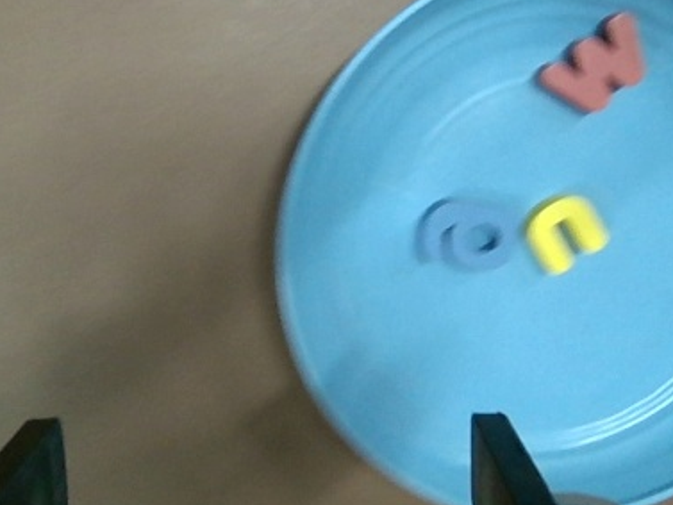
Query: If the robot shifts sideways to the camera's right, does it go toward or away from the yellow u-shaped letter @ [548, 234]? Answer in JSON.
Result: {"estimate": "toward"}
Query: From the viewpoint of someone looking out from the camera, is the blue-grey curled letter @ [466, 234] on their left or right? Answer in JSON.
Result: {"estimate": "right"}
